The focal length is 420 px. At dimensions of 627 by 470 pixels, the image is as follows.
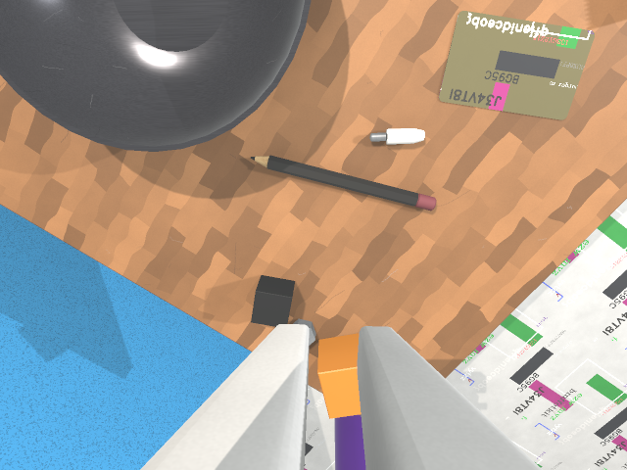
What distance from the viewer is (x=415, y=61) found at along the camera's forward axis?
26.9cm

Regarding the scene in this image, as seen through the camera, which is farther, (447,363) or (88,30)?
(447,363)

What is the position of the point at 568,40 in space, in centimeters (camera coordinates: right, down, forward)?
(15.9, -12.1, 26.1)

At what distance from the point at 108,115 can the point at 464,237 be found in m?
0.25

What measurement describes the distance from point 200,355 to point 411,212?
0.65 metres

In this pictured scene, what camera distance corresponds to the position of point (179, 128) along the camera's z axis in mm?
249

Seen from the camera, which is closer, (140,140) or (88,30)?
(140,140)

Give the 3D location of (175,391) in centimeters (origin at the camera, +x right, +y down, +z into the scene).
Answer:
(-23.6, 26.8, 72.0)

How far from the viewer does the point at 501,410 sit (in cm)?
140.5

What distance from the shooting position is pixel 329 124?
0.28m

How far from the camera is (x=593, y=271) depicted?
1.22 meters

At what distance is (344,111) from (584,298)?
127.7 cm

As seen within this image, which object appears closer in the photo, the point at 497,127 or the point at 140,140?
the point at 140,140

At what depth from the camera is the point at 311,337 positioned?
33.2cm

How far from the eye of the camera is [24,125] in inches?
11.51

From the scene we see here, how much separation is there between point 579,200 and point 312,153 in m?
0.19

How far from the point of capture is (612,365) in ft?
4.36

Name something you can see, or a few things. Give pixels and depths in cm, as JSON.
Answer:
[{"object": "card", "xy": [514, 65], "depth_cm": 26.7}, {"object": "plug", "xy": [399, 136], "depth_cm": 27.6}, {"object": "pencil", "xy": [347, 181], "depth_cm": 28.8}, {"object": "block", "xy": [272, 301], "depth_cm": 30.3}]
